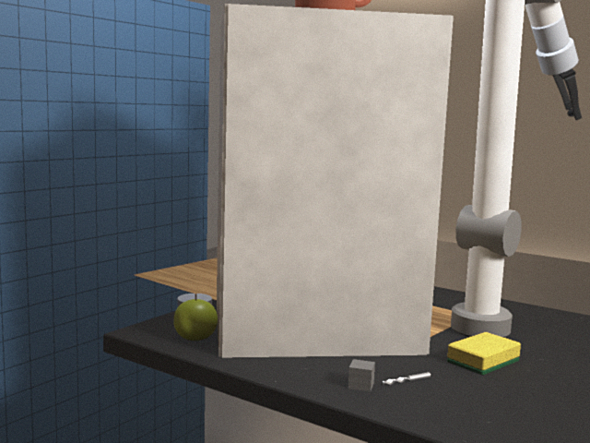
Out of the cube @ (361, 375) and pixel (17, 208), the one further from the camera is pixel (17, 208).
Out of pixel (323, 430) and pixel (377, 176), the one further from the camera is pixel (323, 430).
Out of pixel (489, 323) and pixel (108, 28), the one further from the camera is pixel (108, 28).
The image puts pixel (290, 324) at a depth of 93.7 cm.
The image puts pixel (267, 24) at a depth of 86.3 cm.
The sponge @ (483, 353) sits 91.2 cm from the camera.
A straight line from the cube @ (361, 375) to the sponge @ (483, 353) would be 18.8 cm long.
